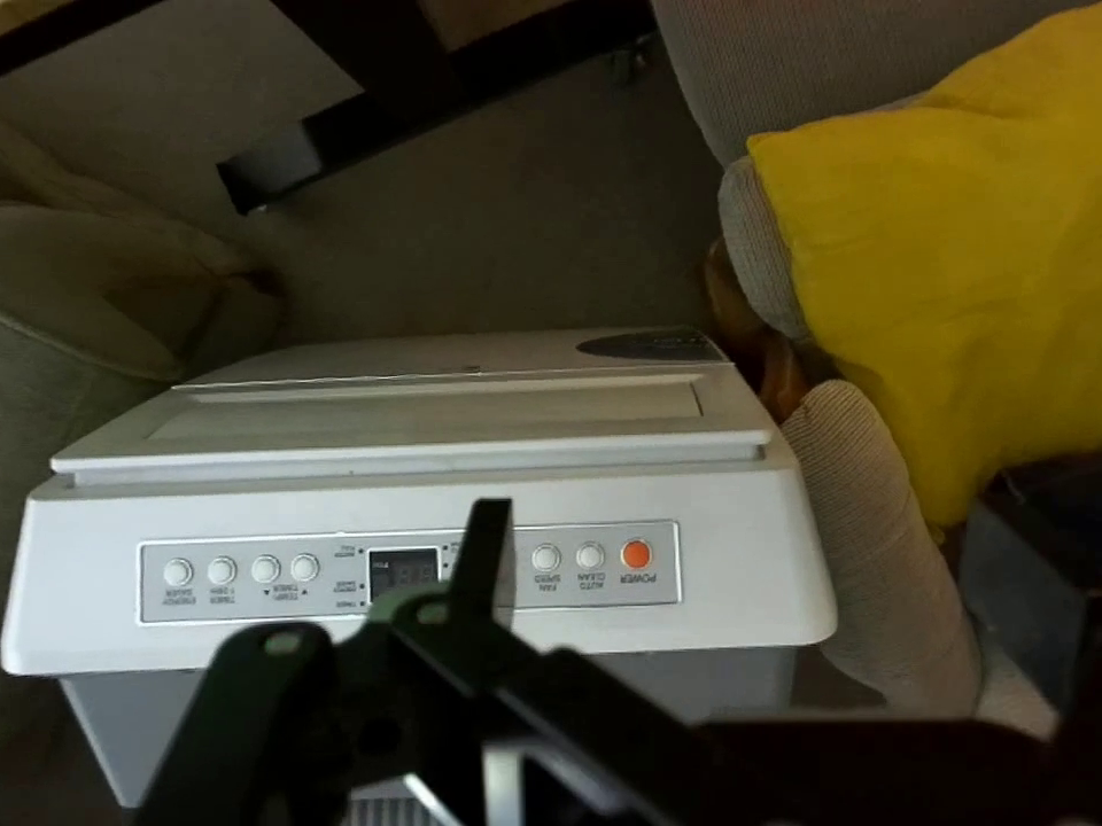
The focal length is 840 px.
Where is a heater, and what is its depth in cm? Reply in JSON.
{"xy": [397, 504], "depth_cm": 48.8}
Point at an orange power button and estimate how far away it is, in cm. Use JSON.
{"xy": [635, 556], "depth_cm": 47.9}
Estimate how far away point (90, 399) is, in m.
0.641
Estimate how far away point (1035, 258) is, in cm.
68.9
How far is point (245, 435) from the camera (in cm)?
53.7
